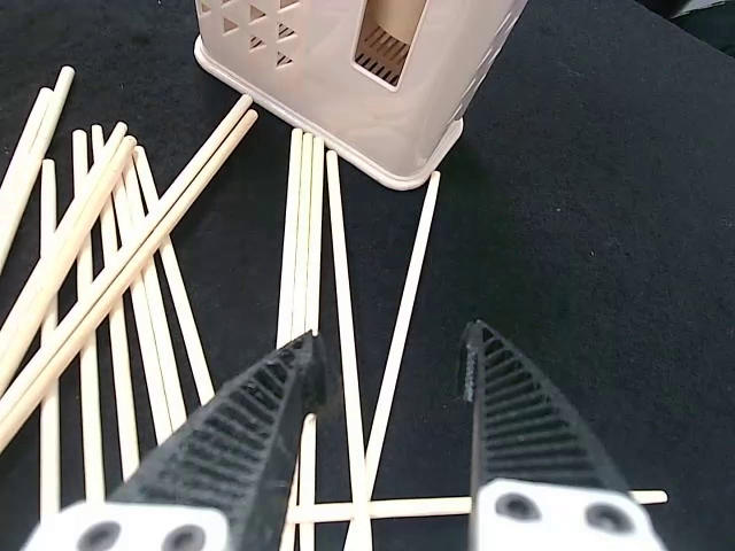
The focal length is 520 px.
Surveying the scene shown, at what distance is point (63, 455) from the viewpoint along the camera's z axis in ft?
0.60

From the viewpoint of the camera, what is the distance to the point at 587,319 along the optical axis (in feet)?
0.78

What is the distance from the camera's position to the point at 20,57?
249 millimetres

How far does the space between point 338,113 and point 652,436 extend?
0.20m

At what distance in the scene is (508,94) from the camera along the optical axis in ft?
0.95

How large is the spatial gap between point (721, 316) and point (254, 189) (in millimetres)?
230

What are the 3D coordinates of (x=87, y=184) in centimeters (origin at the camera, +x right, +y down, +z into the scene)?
(-11.5, -3.6, 22.2)

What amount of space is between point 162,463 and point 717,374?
0.804ft

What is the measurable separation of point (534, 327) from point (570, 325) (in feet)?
0.06

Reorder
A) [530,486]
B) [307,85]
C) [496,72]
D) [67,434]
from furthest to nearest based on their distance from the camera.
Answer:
[496,72] → [307,85] → [67,434] → [530,486]

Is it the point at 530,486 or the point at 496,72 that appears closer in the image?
the point at 530,486

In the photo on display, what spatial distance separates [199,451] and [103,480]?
0.378ft

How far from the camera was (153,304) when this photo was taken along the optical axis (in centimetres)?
20.9

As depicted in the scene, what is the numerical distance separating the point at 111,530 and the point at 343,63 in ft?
0.62

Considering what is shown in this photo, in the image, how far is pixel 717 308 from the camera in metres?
0.25

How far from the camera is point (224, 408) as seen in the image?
0.349ft

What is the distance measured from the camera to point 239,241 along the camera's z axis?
0.23 metres

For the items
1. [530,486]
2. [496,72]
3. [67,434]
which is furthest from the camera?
[496,72]

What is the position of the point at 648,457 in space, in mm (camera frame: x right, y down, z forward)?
(119, 78, 216)

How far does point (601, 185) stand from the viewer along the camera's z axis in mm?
272

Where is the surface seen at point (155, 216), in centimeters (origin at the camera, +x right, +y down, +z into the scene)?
(-8.7, -2.2, 22.1)

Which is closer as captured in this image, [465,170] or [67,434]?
[67,434]

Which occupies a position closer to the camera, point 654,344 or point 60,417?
point 60,417
